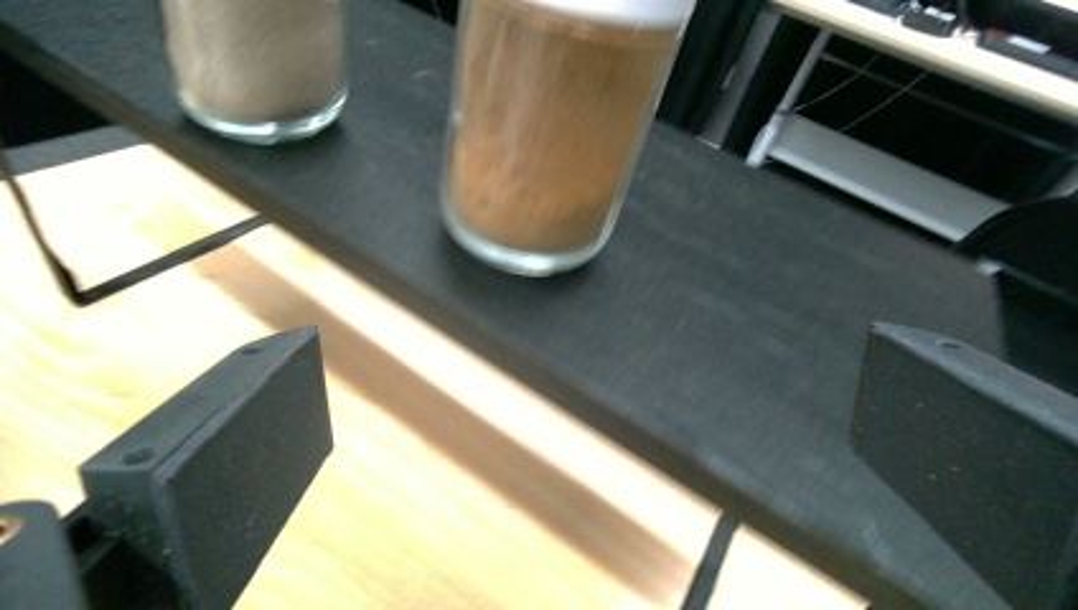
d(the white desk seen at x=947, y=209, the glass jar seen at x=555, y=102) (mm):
1824
